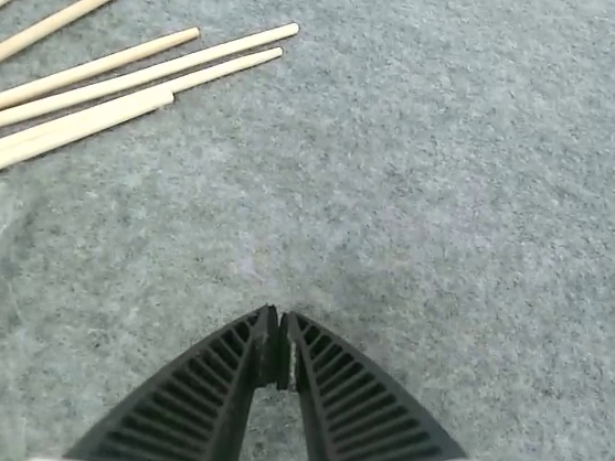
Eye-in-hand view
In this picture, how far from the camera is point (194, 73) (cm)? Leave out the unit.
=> 22.8
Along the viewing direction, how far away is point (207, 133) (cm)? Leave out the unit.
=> 21.7
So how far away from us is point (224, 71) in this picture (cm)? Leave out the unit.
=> 23.4
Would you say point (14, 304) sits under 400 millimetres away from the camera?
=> Yep.
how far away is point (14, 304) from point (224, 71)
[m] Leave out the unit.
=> 0.134
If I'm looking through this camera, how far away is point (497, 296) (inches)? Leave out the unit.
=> 8.4
